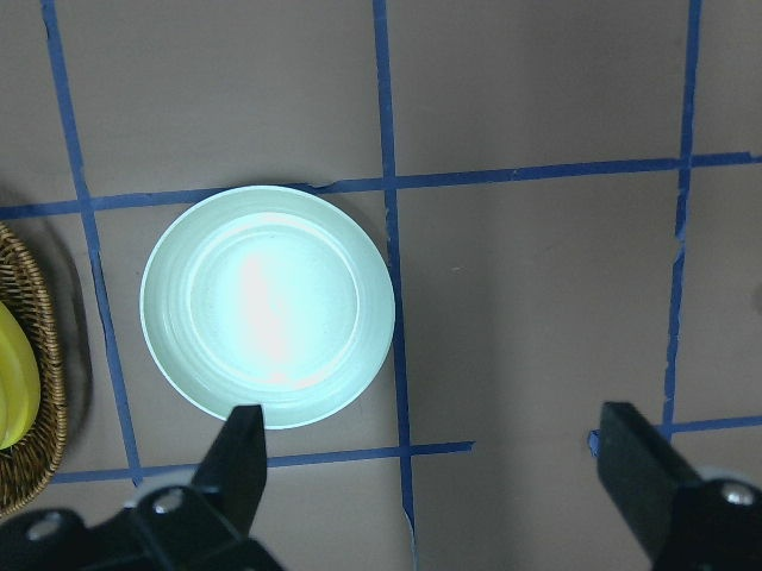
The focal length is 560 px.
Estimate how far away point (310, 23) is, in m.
0.41
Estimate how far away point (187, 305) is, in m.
0.45
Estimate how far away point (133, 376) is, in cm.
46.9
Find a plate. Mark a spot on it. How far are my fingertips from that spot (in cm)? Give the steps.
Where the fingertips would meet: pixel (430, 418), depth ≈ 15.9 cm
Plate: pixel (268, 297), depth ≈ 45.2 cm
Ahead = object depth - fingertip depth = 45.2 - 15.9 = 29.3 cm
Right of the fingertips ≈ -11.1 cm
Down from the fingertips ≈ -2.7 cm
Total distance = √(ahead² + right² + down²) = √(29.3² + (-11.1)² + (-2.7)²) = 31.4 cm
